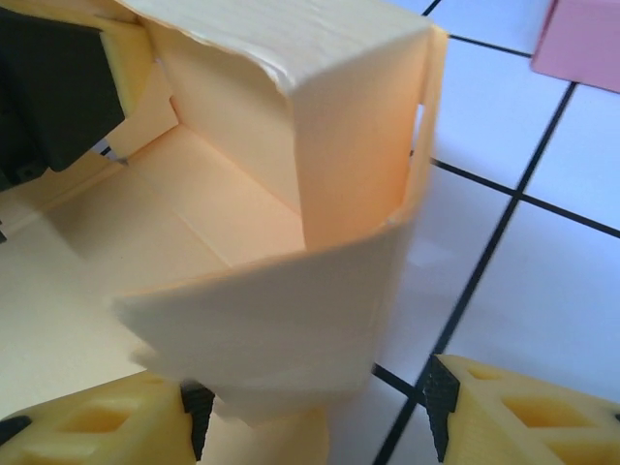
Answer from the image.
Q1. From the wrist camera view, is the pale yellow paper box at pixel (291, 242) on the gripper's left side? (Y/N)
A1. Y

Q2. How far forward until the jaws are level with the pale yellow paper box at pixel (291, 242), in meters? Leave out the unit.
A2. 0.081

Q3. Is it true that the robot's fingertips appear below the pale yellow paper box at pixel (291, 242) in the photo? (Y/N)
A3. Y

